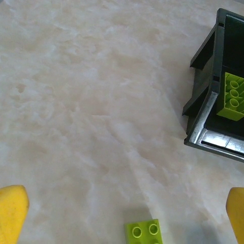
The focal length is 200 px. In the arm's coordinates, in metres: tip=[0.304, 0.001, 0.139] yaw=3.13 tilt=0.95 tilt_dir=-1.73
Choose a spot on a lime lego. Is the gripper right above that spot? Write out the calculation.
Lime lego: at (233, 96)
Going straight down, the gripper lands at: (101, 212)
Error right in the picture ≈ 0.166 m
Error up in the picture ≈ 0.147 m
Picture right, in the arm's axes = (cos(yaw), sin(yaw)) = (cos(3.13), sin(3.13)) = (-1.000, 0.012)
Picture up, in the arm's axes = (-sin(yaw), cos(yaw)) = (-0.012, -1.000)
Move = error right · picture right + error up · picture up = 0.166 · (-1.000, 0.012) + 0.147 · (-0.012, -1.000) = (-0.168, -0.145) m
New position = tip + move = (0.304, 0.001) + (-0.168, -0.145) = (0.136, -0.144) m
Distance to move = √((-0.168)² + (-0.145)²) = 0.222 m
Lined up (within 0.02 m)? 0.222 ≥ 0.02, so no
